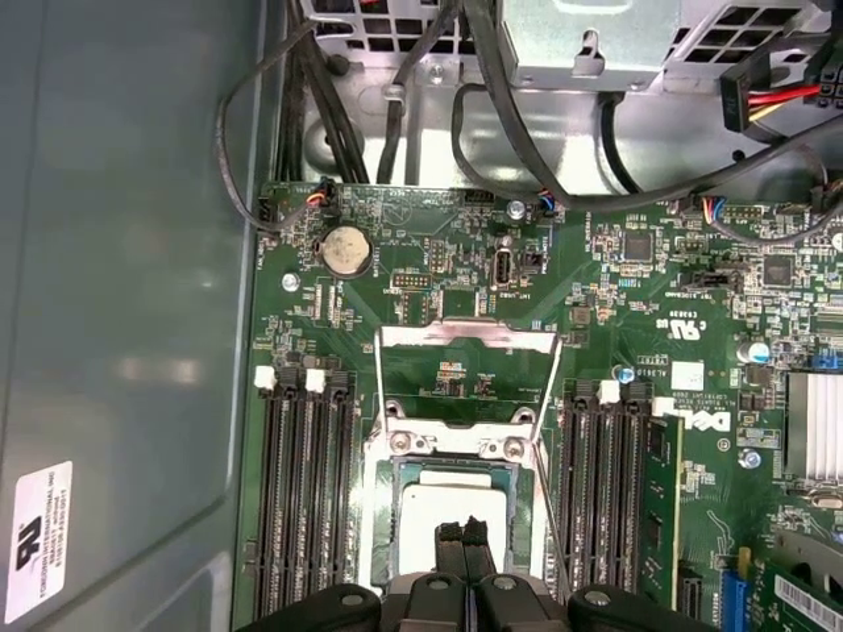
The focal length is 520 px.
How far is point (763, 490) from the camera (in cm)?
21.2
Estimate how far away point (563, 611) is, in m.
0.095
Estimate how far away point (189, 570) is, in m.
0.183
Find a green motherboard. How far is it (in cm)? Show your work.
Pixel: (651, 339)
Edges: (246, 405), (790, 408)
Span in pixels = sqrt((790 - 246)^2 + (408 - 405)^2) = 544 px
Physical span ≈ 22.7 cm
Distance = focal length * physical span / span in pixels = 520 * 22.7 / 544 = 21.7 cm
